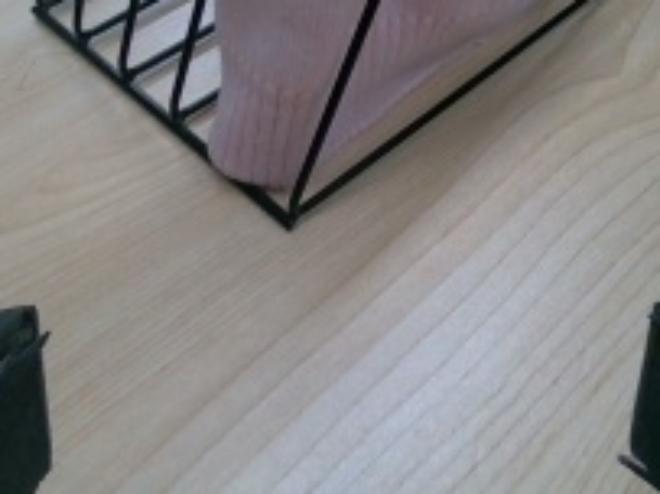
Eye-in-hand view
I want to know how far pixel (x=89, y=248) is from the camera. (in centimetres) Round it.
23cm
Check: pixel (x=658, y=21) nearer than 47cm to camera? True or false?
true
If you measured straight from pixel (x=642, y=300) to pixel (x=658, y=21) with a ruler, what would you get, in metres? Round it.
0.14m
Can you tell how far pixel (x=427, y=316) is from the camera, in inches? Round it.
9in
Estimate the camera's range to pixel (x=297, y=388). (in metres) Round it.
0.20m
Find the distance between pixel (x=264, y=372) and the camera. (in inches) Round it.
8in
